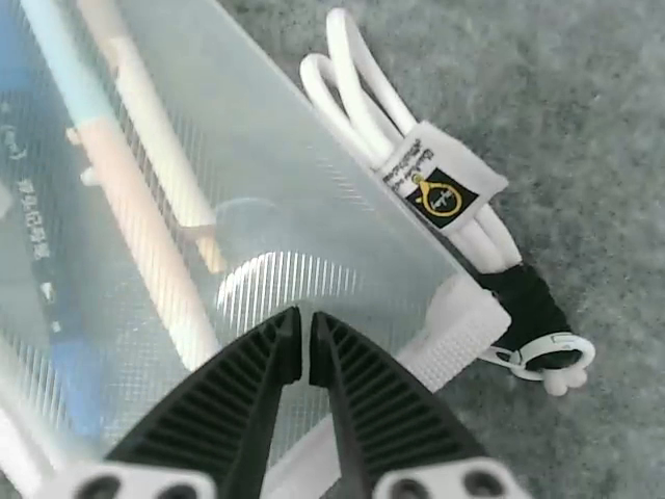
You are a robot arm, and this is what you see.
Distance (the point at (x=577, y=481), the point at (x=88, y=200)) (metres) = 0.164
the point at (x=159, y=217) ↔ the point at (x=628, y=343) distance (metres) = 0.145
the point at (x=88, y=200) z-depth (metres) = 0.135
